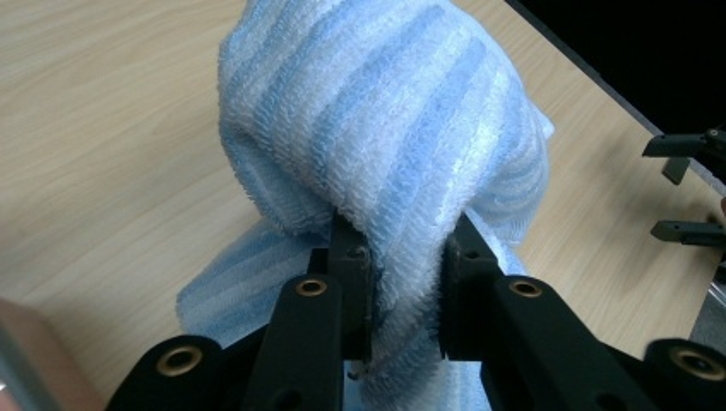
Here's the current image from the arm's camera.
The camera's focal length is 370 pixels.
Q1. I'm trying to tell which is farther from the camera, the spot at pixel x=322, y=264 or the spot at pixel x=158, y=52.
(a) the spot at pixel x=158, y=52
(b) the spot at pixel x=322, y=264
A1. (a) the spot at pixel x=158, y=52

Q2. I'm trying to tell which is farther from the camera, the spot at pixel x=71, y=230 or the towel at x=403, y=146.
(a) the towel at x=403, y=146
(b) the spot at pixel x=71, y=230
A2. (b) the spot at pixel x=71, y=230

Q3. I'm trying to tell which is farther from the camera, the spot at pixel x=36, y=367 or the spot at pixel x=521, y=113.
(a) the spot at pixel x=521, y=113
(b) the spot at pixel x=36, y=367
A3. (b) the spot at pixel x=36, y=367

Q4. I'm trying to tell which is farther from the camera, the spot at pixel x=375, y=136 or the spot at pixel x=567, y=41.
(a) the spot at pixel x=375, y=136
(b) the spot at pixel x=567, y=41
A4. (b) the spot at pixel x=567, y=41

